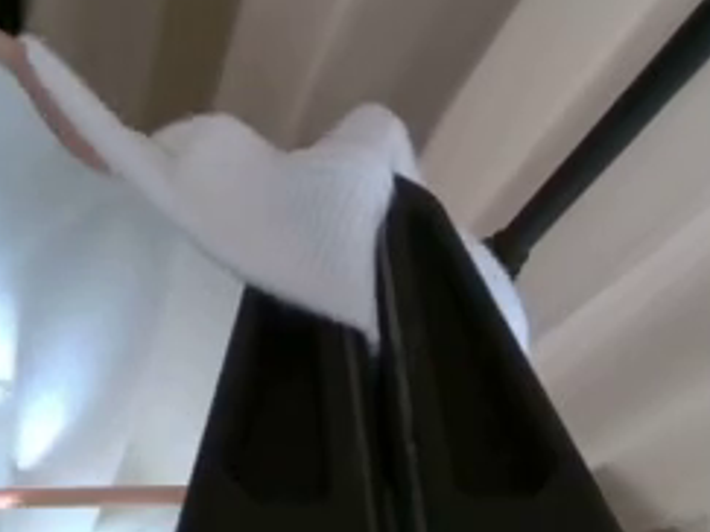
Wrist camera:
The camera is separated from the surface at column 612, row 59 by 763 mm.
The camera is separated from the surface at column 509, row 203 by 964 mm.
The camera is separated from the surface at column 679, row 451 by 1235 mm.
